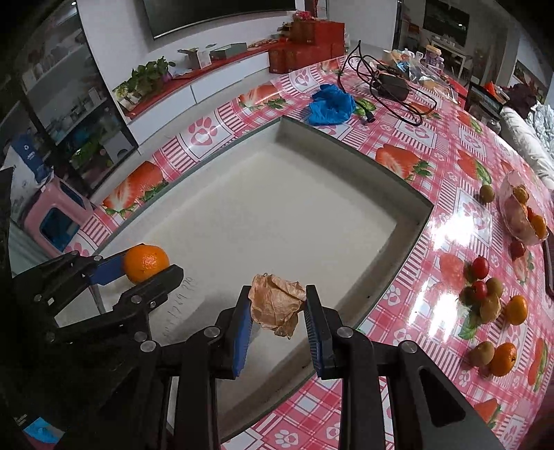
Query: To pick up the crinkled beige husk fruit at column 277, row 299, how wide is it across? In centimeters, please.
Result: 2.6
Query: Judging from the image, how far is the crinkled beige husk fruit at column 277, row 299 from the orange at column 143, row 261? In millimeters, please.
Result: 93
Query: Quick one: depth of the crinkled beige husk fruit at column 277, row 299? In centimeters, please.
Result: 10.2
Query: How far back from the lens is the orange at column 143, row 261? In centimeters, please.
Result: 12.1
